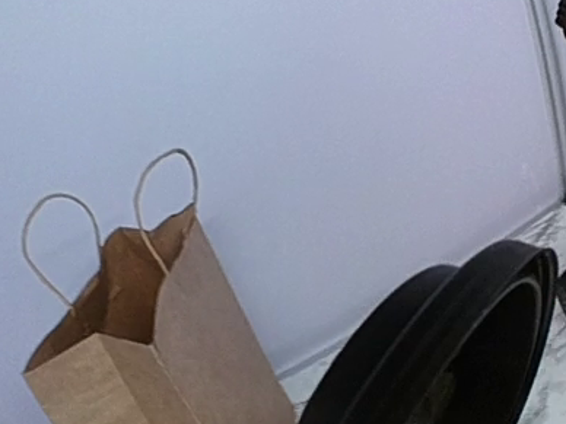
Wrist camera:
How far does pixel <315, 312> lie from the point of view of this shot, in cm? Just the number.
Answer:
71.7
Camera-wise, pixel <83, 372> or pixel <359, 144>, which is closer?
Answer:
pixel <83, 372>
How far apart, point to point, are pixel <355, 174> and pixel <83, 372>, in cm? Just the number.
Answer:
48.6
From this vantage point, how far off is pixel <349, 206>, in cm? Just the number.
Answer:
70.1
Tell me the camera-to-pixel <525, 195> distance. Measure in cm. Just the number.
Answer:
82.8
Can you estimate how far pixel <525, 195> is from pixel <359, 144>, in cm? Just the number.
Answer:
37.2
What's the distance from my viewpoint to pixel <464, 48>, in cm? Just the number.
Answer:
71.4
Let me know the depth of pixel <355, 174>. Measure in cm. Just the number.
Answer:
69.2
